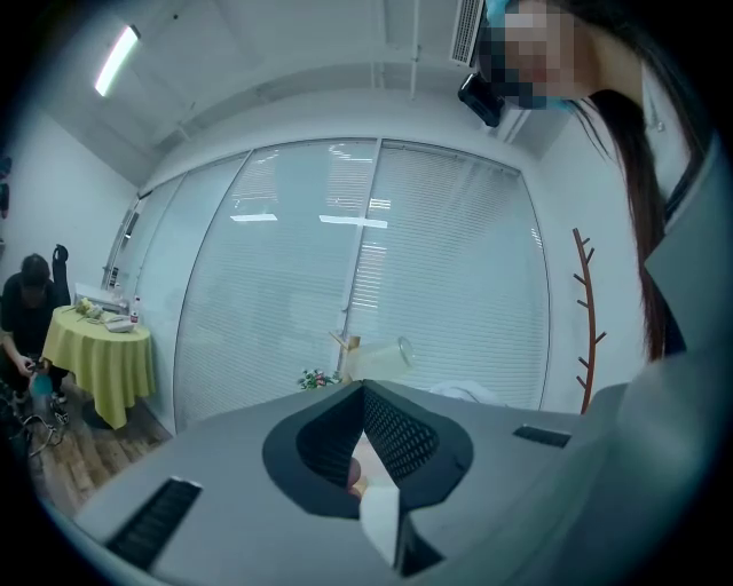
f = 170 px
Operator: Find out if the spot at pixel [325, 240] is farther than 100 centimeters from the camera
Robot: No
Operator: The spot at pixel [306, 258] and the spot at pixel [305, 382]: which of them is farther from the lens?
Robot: The spot at pixel [306, 258]
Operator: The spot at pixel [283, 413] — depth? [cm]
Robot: 6.4 centimeters
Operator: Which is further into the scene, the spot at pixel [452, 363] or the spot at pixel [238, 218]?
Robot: The spot at pixel [238, 218]
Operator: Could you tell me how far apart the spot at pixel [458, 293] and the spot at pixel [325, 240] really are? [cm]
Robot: 67.1 centimeters
